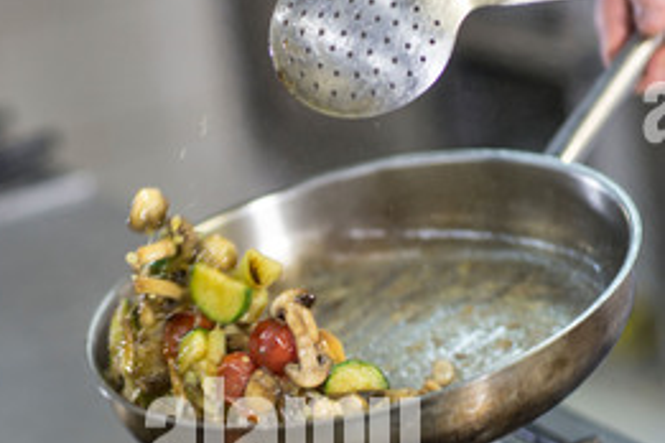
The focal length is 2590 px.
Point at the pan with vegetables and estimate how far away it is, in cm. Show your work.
Location: (380, 296)
Edges: (95, 367), (635, 235)
Apparent size = sqrt((635 - 95)^2 + (367 - 235)^2) = 556 px
True size: about 30.0 cm
Distance from the camera = focal length * true size / apparent size = 2590 * 30.0 / 556 = 139.7 cm
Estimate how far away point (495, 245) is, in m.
1.470
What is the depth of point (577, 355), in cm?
125.5
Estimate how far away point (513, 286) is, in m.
1.442
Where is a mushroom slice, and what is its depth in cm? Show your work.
Location: (304, 339)
Edges: (291, 291), (317, 388)
Apparent size = sqrt((317 - 291)^2 + (388 - 291)^2) = 100 px
True size: about 5.0 cm
Distance from the camera = focal length * true size / apparent size = 2590 * 5.0 / 100 = 129.5 cm
